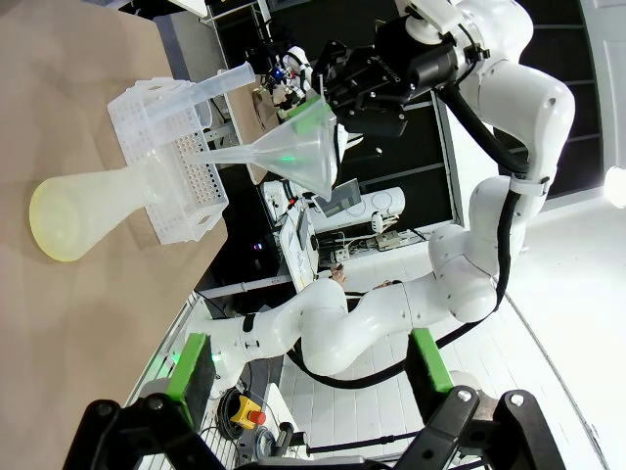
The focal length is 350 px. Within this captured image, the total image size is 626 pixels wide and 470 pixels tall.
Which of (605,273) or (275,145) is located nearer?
(275,145)

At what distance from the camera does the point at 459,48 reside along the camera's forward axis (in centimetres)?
30.7

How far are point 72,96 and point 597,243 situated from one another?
5065mm

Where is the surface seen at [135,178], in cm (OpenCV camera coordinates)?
(-17.9, -6.3, 32.5)

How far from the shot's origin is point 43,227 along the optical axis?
1.008 ft

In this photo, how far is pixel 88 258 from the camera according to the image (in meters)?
0.401

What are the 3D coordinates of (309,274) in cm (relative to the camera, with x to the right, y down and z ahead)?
(-1.5, 21.7, 231.0)

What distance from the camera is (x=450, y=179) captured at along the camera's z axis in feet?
14.639

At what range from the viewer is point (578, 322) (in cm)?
270.0

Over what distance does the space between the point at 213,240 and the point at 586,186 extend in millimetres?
5930

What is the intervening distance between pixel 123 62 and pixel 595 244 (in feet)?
16.284

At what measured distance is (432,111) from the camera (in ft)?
13.543

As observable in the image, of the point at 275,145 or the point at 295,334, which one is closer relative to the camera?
the point at 275,145

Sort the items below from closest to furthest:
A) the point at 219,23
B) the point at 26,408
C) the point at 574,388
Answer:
1. the point at 26,408
2. the point at 574,388
3. the point at 219,23

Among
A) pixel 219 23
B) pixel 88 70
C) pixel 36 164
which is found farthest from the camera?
pixel 219 23

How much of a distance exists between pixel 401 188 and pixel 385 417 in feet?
9.877

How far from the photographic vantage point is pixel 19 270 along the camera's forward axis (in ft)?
0.927

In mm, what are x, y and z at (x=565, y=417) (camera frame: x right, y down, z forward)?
(1948, 1350, 1967)

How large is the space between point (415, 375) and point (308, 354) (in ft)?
1.998

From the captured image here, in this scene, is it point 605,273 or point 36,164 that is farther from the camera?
point 605,273

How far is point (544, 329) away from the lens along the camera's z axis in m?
2.831

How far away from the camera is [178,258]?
0.640 m

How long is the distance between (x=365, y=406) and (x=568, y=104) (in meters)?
3.035
